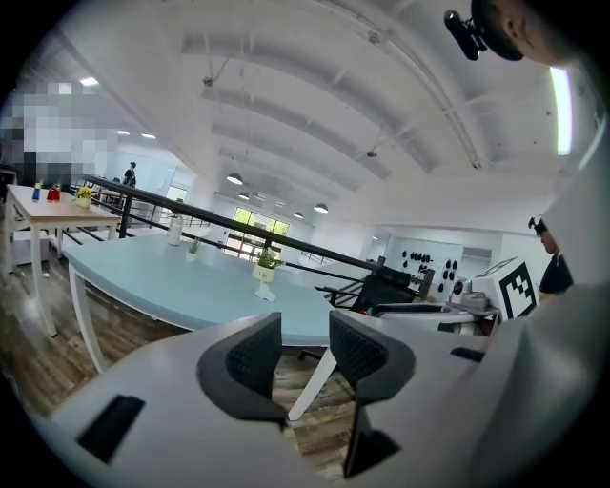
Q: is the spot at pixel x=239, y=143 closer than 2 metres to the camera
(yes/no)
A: No
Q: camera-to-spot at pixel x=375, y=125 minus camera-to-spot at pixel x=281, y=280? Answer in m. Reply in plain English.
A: 1.35 metres.
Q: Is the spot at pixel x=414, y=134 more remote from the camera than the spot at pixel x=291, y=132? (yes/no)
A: No
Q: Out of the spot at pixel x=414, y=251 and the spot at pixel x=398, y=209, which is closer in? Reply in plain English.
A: Pretty sure it's the spot at pixel x=398, y=209.
